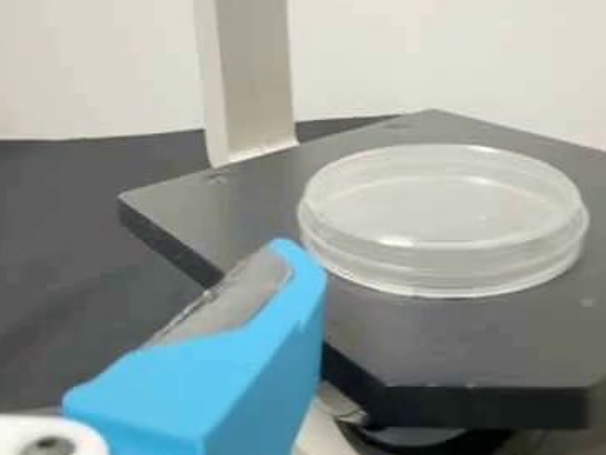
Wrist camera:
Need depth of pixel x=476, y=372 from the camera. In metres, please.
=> ~0.171m.
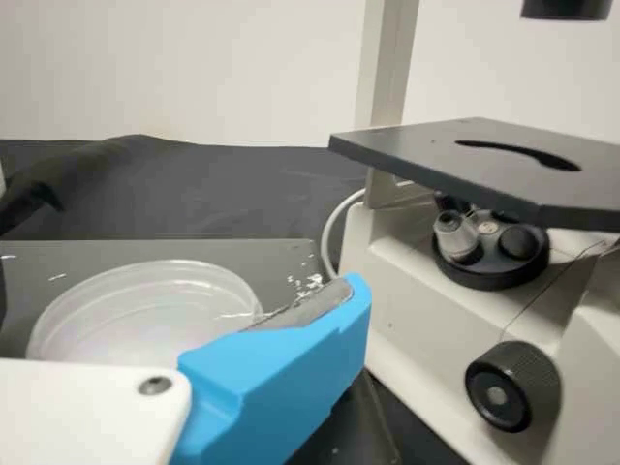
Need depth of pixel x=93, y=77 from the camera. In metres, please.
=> ~0.916m.
